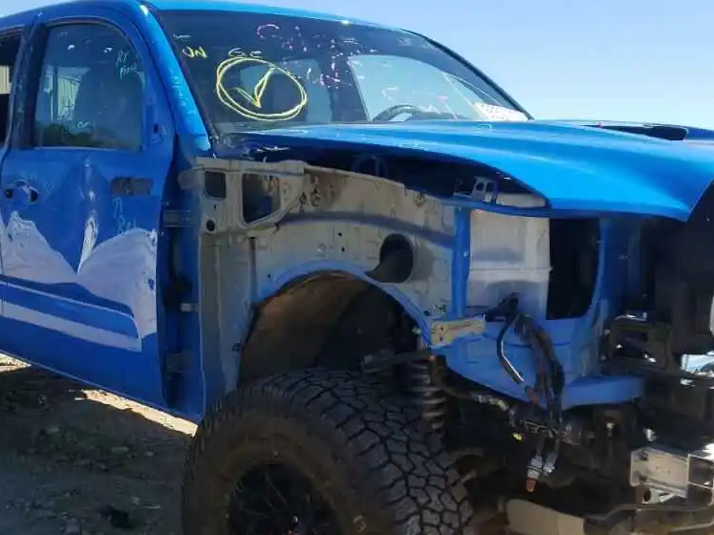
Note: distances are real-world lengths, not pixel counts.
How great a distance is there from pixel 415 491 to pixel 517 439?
0.45 m

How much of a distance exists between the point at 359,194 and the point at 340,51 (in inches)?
57.7

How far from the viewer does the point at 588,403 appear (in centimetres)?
236

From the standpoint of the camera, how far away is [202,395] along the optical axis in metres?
3.23

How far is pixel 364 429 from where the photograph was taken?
244cm

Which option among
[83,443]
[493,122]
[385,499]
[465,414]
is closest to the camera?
[385,499]

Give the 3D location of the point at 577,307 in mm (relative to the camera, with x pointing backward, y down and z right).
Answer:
(-2460, 103, 568)

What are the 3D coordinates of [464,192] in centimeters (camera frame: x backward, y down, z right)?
(-239, -19, 27)

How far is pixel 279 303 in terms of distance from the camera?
9.77 ft

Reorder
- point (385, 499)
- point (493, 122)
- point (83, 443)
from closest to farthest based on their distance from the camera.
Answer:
point (385, 499)
point (493, 122)
point (83, 443)

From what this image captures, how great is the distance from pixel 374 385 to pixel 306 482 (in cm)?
33

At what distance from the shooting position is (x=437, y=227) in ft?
7.92

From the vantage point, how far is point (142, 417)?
5.53 m

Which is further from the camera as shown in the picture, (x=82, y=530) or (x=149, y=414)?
(x=149, y=414)

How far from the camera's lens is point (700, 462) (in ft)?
7.38

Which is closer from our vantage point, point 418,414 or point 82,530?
point 418,414

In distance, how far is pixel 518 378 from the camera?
2304mm

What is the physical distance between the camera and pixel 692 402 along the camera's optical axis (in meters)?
2.34

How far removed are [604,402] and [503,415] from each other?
35cm

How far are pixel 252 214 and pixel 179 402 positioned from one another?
790 mm

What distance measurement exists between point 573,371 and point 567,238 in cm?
37

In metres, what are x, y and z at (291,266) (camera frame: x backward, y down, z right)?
(-2.84, 0.00, -0.20)
